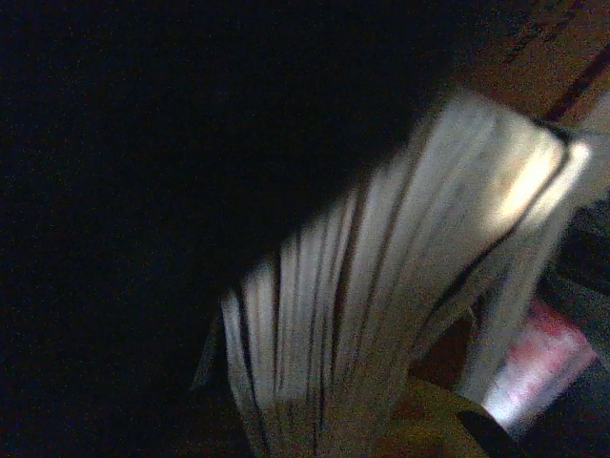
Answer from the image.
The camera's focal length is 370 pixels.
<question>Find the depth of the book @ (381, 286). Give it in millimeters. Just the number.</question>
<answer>59</answer>
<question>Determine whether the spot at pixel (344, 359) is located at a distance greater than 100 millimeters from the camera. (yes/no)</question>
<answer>No.</answer>
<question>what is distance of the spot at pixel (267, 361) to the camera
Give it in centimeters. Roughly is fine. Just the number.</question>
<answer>6</answer>
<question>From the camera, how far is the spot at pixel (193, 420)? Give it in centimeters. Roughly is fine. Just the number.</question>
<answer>6</answer>
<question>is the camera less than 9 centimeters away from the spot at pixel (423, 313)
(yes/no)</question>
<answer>Yes.</answer>
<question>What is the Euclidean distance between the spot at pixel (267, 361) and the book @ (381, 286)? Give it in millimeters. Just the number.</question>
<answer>22</answer>
